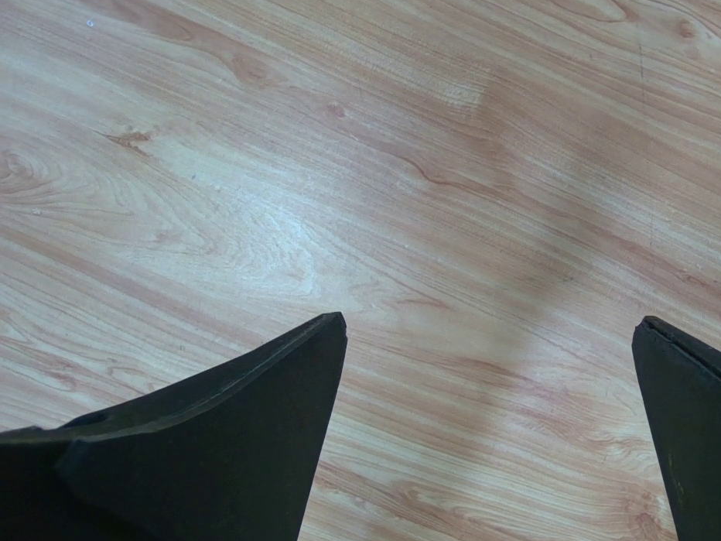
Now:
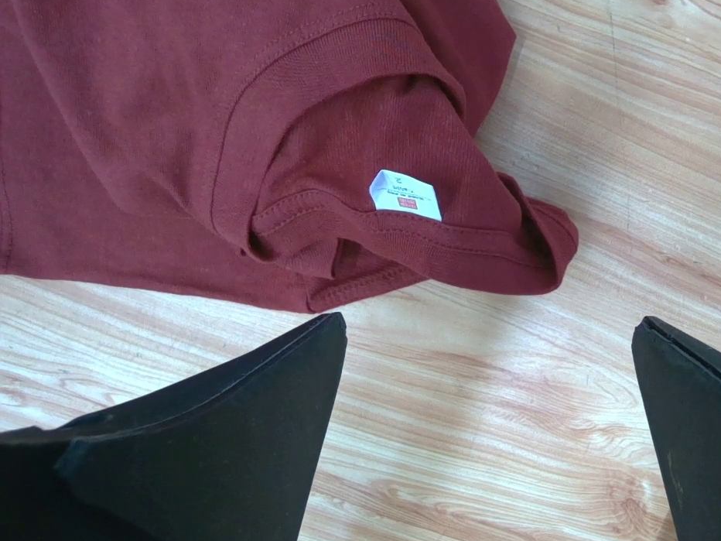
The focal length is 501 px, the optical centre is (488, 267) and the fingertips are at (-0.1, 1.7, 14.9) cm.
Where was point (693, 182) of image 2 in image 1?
[715, 204]
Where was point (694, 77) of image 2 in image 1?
[718, 105]
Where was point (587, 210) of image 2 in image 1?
[611, 228]
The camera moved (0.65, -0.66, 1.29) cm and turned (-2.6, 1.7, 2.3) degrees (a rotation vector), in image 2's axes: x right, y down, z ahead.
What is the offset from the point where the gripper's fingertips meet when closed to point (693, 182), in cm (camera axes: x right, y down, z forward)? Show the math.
In image 1: (715, 204)
Lens distortion: small
With the camera's turn undone = (715, 204) rotated by (2.6, -1.7, -2.3) degrees = (696, 173)
Disparity in y = 173 - 182 = -9 px, too small to triangulate
Estimated depth ≈ 25.4 cm
Right of the camera = (x - centre x) × depth / focal length = (693 - 488) × 25.4 / 501 = 10.4 cm
Down from the camera = (y - centre y) × depth / focal length = (182 - 267) × 25.4 / 501 = -4.3 cm
Offset = (right, down, depth) - fingertips = (10.4, -4.3, 25.4) - (-0.1, 1.7, 14.9) = (10.5, -6.0, 10.5) cm
Between the fingers? no
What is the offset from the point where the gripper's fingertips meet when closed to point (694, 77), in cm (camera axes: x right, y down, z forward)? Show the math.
In image 1: (718, 105)
Lens distortion: small
With the camera's turn undone = (718, 105) rotated by (2.6, -1.7, -2.3) degrees = (697, 73)
Disparity in y = 73 - 77 = -4 px, too small to triangulate
Estimated depth ≈ 24.3 cm
Right of the camera ≈ 10.1 cm
Down from the camera ≈ -9.4 cm
Offset = (right, down, depth) - fingertips = (10.1, -9.4, 24.3) - (-0.1, 1.7, 14.9) = (10.2, -11.1, 9.4) cm
Between the fingers? no
